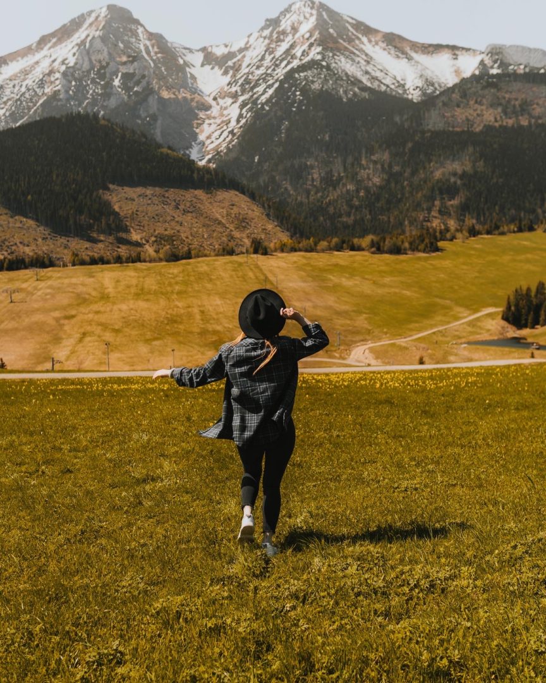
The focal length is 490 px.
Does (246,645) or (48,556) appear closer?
(246,645)

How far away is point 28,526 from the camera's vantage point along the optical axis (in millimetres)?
8820

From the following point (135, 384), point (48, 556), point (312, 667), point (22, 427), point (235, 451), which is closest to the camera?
point (312, 667)

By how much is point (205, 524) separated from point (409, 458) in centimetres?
655

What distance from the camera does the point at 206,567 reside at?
6.96 m

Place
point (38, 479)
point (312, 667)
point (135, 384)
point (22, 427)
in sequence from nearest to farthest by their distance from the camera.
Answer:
point (312, 667) < point (38, 479) < point (22, 427) < point (135, 384)

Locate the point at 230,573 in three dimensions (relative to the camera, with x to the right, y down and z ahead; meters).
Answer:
(-0.58, 3.18, 6.72)

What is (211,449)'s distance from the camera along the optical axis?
563 inches

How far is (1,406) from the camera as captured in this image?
22062 millimetres

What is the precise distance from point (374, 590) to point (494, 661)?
1758 millimetres

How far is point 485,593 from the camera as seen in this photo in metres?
5.68

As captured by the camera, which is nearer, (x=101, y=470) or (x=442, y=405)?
(x=101, y=470)

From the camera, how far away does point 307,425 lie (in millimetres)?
17453

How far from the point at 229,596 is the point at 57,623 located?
6.43ft

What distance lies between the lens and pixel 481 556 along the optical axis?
6.72m

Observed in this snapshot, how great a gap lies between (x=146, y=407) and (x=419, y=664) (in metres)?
17.9

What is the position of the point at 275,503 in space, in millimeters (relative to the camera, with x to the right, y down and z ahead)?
(46, 2598, 7855)

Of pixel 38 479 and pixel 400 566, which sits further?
pixel 38 479

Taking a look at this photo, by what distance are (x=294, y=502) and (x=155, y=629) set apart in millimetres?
5033

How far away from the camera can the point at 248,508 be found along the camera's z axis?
767 centimetres

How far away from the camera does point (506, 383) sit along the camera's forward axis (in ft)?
76.6

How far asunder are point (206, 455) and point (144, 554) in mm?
6372

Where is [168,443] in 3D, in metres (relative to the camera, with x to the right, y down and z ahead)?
(-3.22, 3.12, 15.07)
